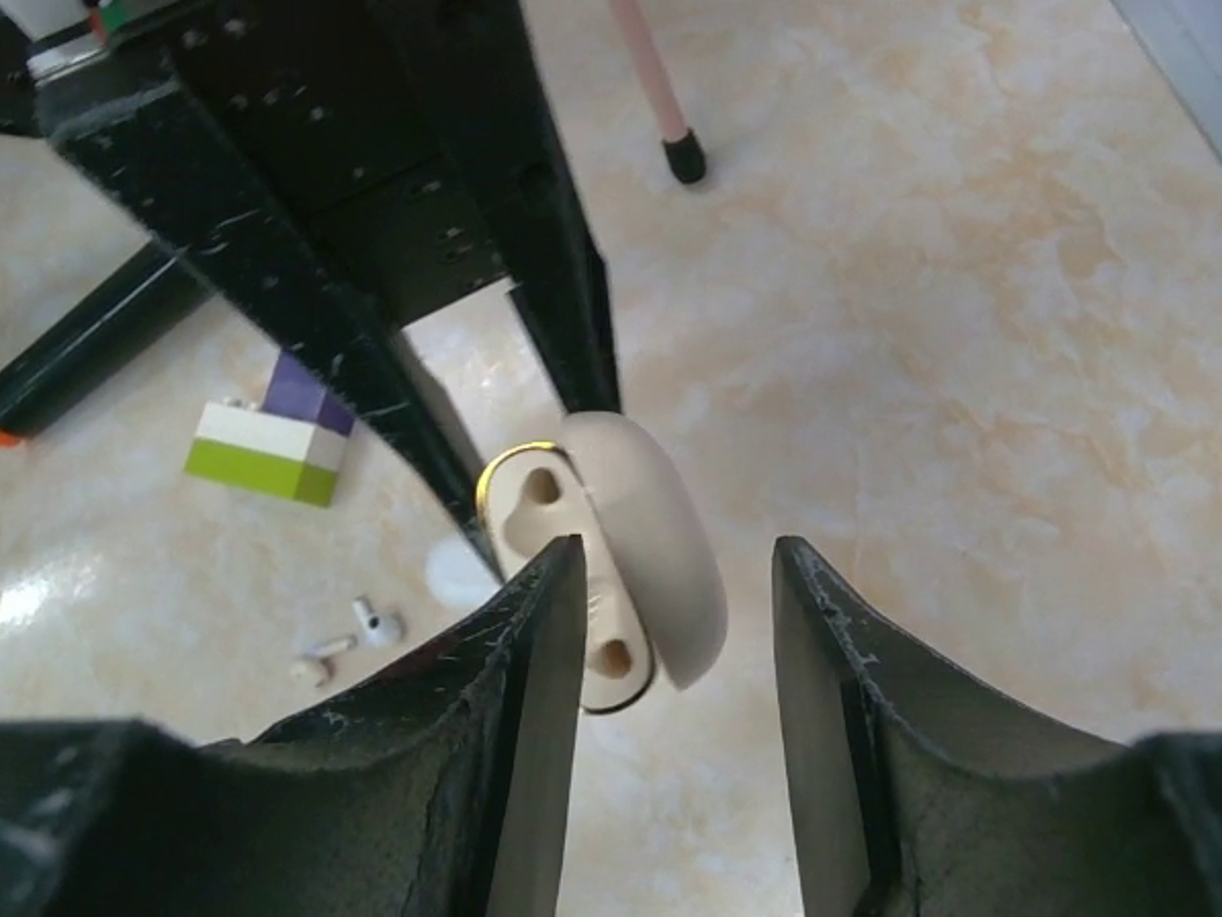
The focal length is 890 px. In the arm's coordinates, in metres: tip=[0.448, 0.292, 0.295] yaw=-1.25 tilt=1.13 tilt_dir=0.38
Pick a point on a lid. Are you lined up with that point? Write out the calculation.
Lid: at (672, 529)
Going straight down, the gripper lands at: (757, 623)
Error right in the image ≈ -0.003 m
Error up in the image ≈ 0.005 m
Image right, in the arm's axes = (cos(yaw), sin(yaw)) = (cos(-1.25), sin(-1.25)) = (0.315, -0.949)
Image up, in the arm's axes = (-sin(yaw), cos(yaw)) = (0.949, 0.315)
Move = error right × image right + error up × image up = -0.003 × (0.315, -0.949) + 0.005 × (0.949, 0.315) = (0.004, 0.004) m
Target = tip + move = (0.448, 0.292) + (0.004, 0.004) = (0.452, 0.296) m
Distance to move = √(0.004² + 0.004²) = 0.006 m
Lined up (within 0.02 m)? 0.006 < 0.02, so yes
